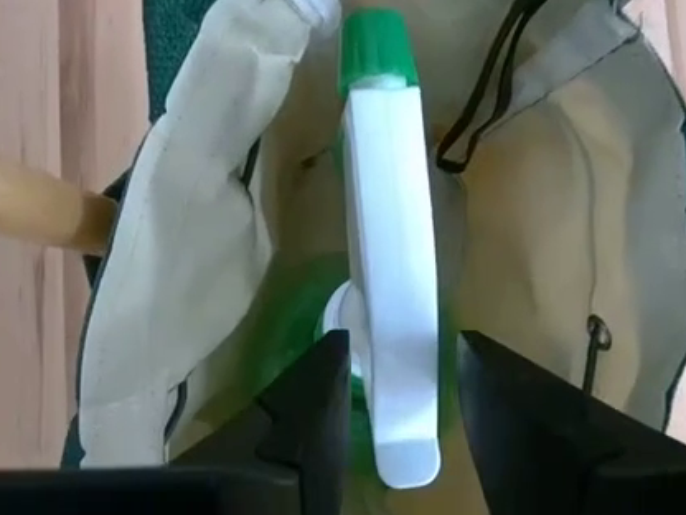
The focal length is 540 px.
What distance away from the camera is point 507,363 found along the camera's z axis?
0.086m

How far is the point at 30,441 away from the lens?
0.816 ft

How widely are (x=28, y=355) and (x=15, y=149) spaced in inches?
3.86

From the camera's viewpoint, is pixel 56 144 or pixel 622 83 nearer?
pixel 622 83

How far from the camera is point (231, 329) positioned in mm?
151

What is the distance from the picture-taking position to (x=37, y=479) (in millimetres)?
35

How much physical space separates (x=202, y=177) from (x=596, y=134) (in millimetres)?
98

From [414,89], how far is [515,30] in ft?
0.165

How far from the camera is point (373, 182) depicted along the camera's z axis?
99 millimetres

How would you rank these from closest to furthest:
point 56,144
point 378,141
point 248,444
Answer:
1. point 248,444
2. point 378,141
3. point 56,144

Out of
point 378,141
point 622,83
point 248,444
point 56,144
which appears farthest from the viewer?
point 56,144

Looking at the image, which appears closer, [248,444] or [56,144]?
[248,444]

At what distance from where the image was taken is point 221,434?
0.064 metres

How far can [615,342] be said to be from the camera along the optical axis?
5.32 inches

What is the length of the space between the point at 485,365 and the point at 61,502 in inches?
2.58

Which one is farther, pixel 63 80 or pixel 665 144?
pixel 63 80

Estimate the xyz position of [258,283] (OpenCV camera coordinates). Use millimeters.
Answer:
(-24, 7, 155)

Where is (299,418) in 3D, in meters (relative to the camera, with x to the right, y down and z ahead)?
(-0.005, 0.020, 0.068)

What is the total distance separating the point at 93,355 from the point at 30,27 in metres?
0.220

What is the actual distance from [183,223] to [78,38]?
0.616ft

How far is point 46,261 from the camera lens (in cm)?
25.5

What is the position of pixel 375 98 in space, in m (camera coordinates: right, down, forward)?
(0.006, -0.030, 0.099)

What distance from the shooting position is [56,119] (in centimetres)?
26.0
